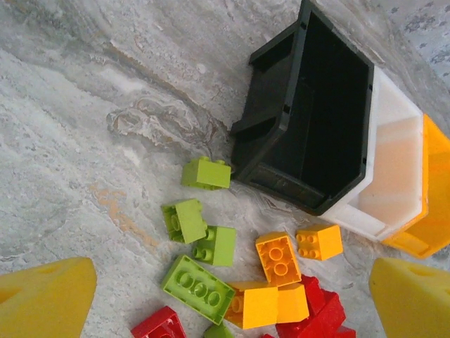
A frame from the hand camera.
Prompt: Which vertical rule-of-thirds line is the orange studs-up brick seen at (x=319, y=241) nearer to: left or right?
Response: Right.

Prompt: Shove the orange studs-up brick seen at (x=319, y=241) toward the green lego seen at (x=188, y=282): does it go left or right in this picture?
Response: Left.

